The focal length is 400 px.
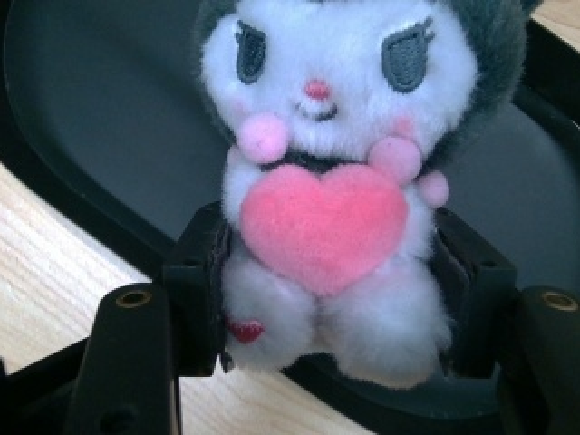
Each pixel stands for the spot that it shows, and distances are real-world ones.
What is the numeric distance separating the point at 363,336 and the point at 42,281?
160 millimetres

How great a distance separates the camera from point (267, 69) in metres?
0.07

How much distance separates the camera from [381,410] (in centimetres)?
16.3

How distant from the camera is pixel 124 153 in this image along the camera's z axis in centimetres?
17.2

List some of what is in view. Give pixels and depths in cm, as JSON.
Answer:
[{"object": "pink heart", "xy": [325, 222], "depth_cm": 6.1}, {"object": "black oval tray", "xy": [78, 136], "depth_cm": 17.2}, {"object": "small plush toy", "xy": [332, 171], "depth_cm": 6.5}]

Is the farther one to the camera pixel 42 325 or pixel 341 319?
pixel 42 325

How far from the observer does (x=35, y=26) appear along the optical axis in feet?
0.57

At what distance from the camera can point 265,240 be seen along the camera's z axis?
0.210ft

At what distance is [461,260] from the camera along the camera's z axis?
0.08 metres

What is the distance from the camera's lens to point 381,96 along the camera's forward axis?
61 millimetres

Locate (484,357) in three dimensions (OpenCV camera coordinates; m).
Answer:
(0.037, 0.027, 0.075)

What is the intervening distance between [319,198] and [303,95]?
0.02 m

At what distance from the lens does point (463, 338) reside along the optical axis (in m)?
0.07

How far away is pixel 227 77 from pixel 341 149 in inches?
0.95

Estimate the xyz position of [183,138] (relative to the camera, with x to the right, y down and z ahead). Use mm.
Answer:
(-46, -34, 171)

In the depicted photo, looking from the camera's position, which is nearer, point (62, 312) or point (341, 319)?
point (341, 319)

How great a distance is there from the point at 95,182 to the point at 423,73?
154mm

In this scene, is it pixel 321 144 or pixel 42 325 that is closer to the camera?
pixel 321 144
